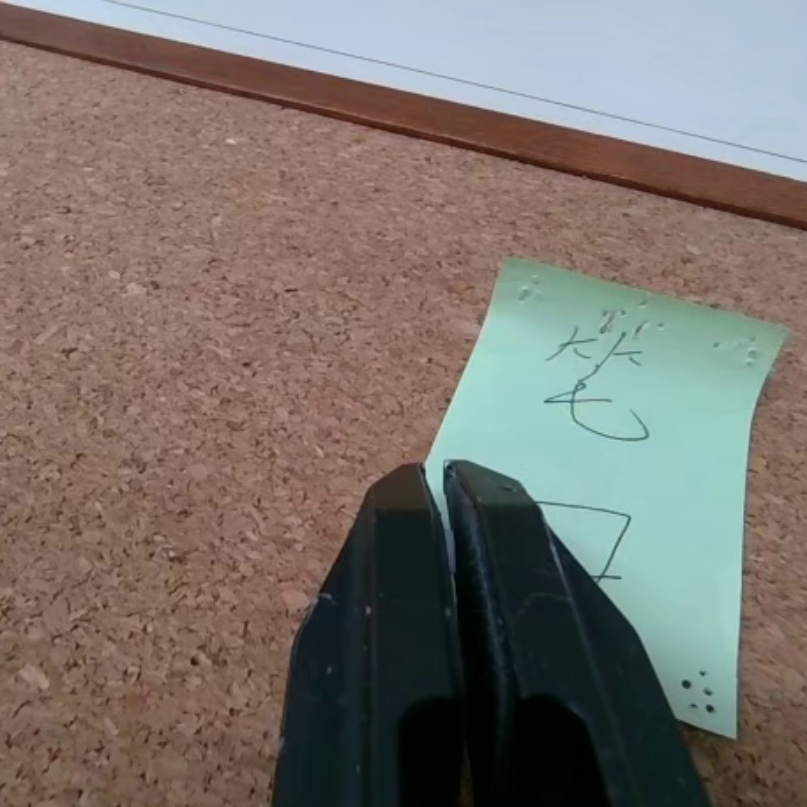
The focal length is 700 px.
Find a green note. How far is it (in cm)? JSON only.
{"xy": [608, 396], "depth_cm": 12.4}
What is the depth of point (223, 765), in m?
0.086
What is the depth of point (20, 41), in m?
0.205
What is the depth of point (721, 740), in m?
0.089
